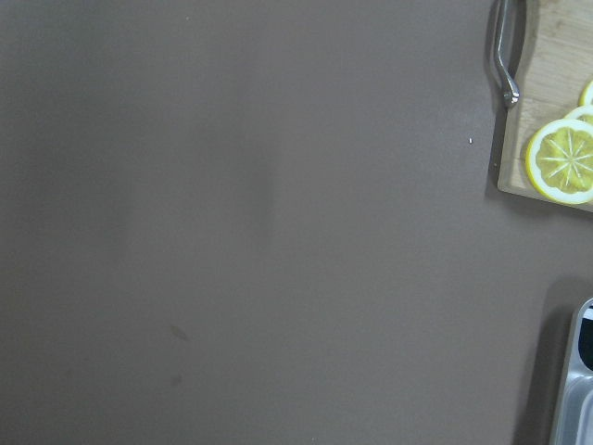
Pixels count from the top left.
Are the camera and the spot at pixel [531, 366] separated by more than 0.1m? -> Yes.
In three-dimensional space, how far apart are the spot at pixel [531, 366] and the spot at pixel [228, 416], in m? A rough figure will do. -> 0.21m.
How long would a straight line from the spot at pixel [408, 258] to the spot at pixel [197, 84] be, in m? A rough figure will do. -> 0.18m.
Could you tell me how far apart the spot at pixel [83, 16] and the spot at pixel [418, 429] really are, in m? A rough figure will do. -> 0.35m.
Estimate the distance between the camera and the spot at pixel [197, 84]. Answer in m. A rough figure will do. -> 0.29m.
How far into the scene is the spot at pixel [408, 258], counting from the camera, in m? A rough figure will do. -> 0.29m.
depth from camera for the spot at pixel [228, 416]
Answer in m. A rough figure will do. -> 0.27m.
How much distance separates the camera from the spot at pixel [418, 429], in m? A rough figure will do. -> 0.29m.
